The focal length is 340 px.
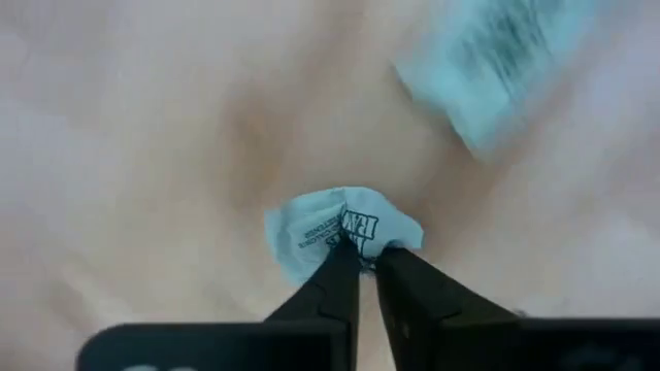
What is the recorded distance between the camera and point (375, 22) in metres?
0.10

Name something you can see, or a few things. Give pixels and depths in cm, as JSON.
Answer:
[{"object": "crumpled pale green sachet", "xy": [340, 229], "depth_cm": 10.5}]

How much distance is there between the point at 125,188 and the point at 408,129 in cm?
9.7

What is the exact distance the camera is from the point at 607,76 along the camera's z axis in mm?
98

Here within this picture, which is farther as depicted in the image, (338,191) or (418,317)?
(338,191)

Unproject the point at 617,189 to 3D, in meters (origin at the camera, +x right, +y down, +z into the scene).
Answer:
(0.093, 0.000, 0.108)

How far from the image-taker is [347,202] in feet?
0.34

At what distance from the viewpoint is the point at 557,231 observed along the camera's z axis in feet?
0.37

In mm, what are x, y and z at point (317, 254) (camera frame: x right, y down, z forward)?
(-5, 21, 110)

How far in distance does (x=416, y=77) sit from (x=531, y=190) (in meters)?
0.05

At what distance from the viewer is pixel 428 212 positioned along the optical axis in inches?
4.42

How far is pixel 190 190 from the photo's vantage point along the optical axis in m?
0.11

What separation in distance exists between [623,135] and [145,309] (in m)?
0.18

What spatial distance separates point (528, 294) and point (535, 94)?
7.0 cm

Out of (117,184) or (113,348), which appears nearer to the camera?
(113,348)

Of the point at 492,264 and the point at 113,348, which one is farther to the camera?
the point at 492,264

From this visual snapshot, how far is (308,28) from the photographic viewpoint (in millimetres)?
97

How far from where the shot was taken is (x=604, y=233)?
0.369ft
